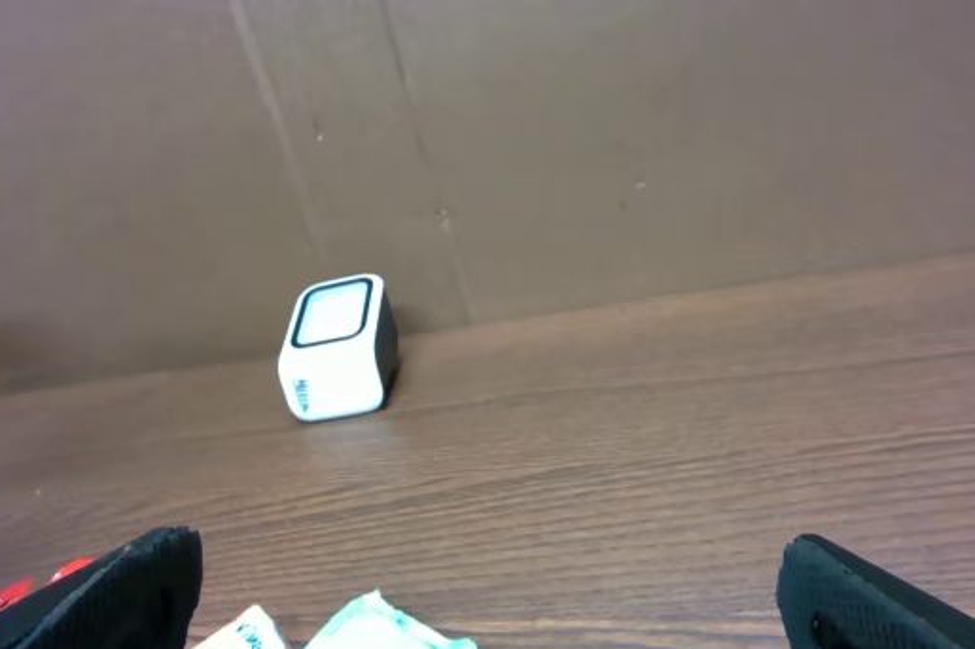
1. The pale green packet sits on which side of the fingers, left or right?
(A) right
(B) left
B
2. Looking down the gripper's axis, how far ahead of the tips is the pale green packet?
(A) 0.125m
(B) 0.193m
A
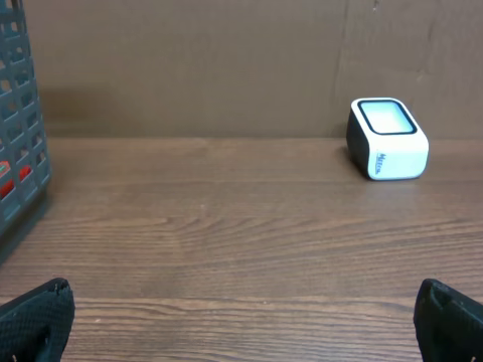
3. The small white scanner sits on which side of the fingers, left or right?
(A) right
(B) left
A
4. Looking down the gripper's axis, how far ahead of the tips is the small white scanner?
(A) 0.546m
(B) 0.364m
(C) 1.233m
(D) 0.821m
B
